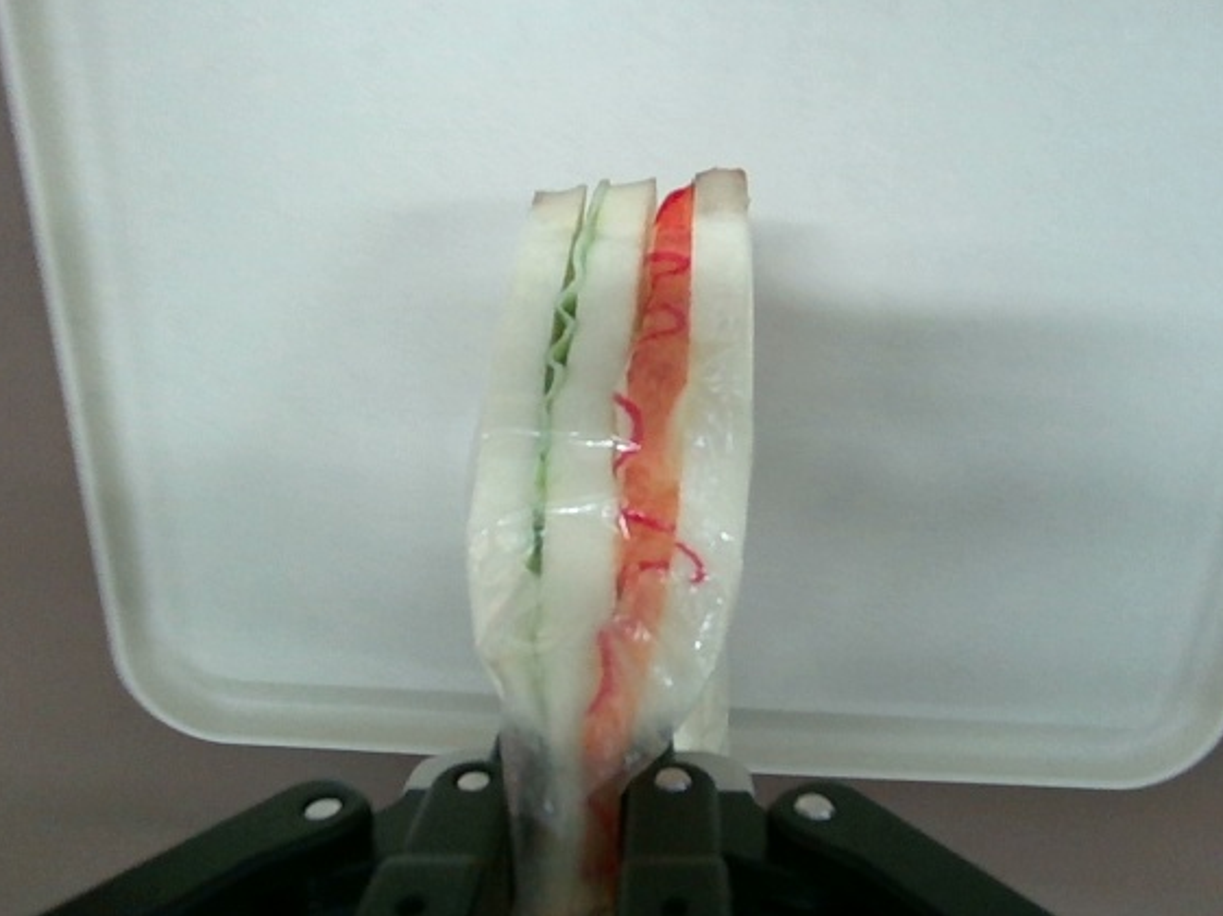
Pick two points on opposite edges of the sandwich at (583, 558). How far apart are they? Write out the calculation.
True size ≈ 4.5 cm
Edge pixels: (467, 549), (739, 572)
Apparent size = √((739 − 467)² + (572 − 549)²) = 273 px
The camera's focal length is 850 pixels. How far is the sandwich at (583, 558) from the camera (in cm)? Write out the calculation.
Distance = focal length × true size ÷ apparent size = 850 × 4.5 ÷ 273 = 14.0 cm
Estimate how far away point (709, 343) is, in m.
0.156
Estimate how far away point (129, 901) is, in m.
0.093
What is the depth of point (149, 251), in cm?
24.7
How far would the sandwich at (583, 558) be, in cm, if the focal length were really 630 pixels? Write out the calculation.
Distance = focal length × true size ÷ apparent size = 630 × 4.5 ÷ 273 = 10.4 cm
